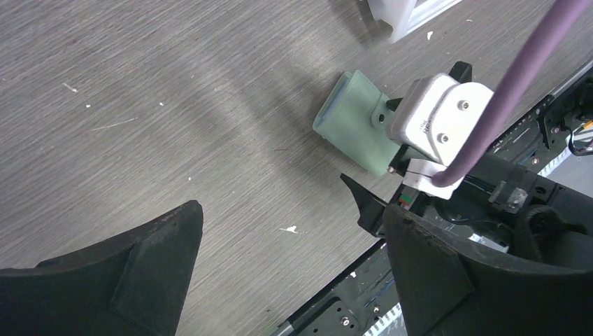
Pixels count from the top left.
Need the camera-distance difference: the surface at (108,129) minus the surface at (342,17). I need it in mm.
-54

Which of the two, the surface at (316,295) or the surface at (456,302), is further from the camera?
surface at (316,295)

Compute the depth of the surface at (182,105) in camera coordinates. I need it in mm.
273

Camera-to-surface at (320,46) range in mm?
308

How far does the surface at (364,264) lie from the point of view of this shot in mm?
402

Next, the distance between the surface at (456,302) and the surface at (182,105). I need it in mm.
259

